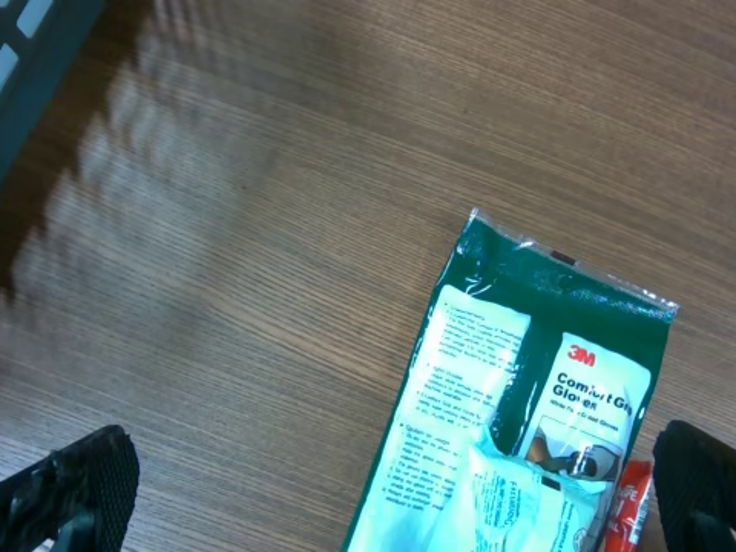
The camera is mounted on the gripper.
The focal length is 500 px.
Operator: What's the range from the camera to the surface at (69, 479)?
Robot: approx. 3.0 inches
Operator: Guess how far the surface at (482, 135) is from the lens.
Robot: approx. 11.9 inches
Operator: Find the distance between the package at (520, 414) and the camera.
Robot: approx. 10.2 inches
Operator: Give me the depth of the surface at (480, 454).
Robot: approx. 9.0 inches
